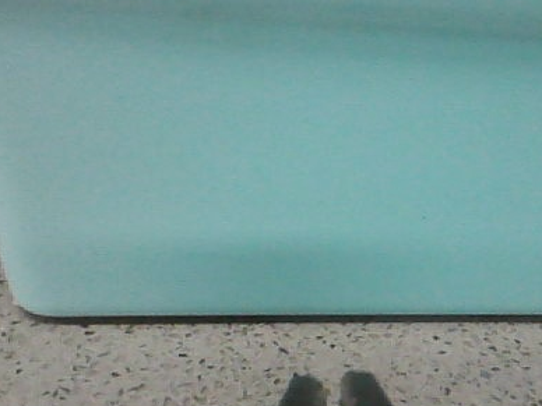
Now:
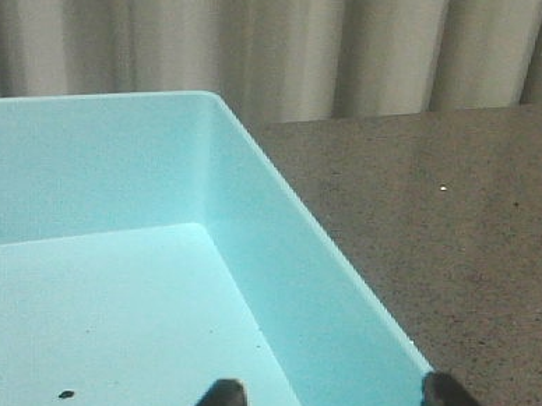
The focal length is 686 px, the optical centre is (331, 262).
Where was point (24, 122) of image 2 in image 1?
out of view
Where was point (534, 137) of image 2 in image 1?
out of view
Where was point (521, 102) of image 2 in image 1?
out of view
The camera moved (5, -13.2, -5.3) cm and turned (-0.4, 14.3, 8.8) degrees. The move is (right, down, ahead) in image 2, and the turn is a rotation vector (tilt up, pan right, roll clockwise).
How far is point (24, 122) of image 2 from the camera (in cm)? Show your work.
In image 1: out of view, so can't triangulate
Estimated depth ~ 42.2 cm
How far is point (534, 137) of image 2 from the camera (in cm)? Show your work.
In image 1: out of view, so can't triangulate
Estimated depth ~ 76.6 cm
